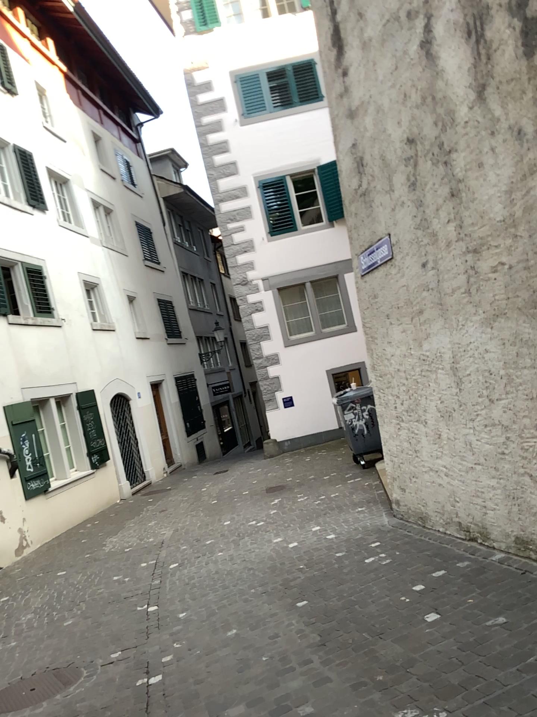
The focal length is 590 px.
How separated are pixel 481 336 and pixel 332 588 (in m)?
2.25

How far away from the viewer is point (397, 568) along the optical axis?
4.58 meters

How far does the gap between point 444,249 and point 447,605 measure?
2356 mm

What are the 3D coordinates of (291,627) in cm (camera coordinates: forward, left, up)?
(414, -17, -193)

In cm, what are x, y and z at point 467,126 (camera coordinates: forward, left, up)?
(363, -122, 137)

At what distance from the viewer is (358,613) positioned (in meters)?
3.97

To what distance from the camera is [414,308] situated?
4980 millimetres

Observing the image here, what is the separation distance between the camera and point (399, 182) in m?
4.76

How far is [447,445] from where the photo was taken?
4727 mm

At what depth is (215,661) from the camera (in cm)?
400

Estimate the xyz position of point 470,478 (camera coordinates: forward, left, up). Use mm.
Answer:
(4469, -1526, -964)

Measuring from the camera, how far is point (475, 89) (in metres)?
3.49

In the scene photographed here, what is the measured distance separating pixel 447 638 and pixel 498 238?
2.29 m

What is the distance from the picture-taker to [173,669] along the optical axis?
408 centimetres

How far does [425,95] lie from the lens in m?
4.08
